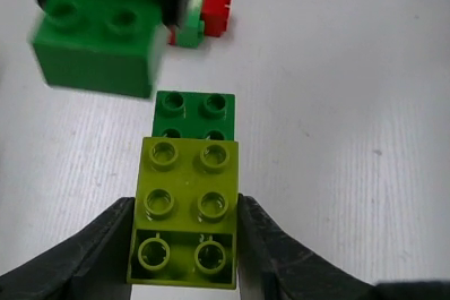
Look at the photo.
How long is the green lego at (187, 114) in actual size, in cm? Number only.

2.7

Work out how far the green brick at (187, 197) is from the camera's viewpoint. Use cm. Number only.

13.4

